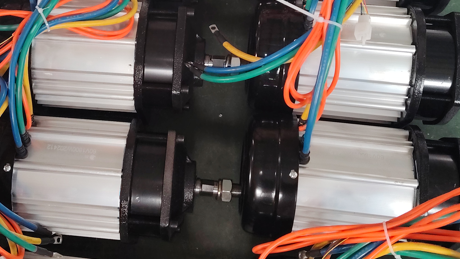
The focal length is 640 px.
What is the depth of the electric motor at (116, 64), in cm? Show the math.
Opposite edges: (31, 46), (204, 59)
True size ≈ 22.3 cm
Size in the image = sqrt((204 - 31)^2 + (59 - 46)^2) = 173 px
Distance from the camera = focal length * true size / size in the image = 640 * 22.3 / 173 = 82.5 cm
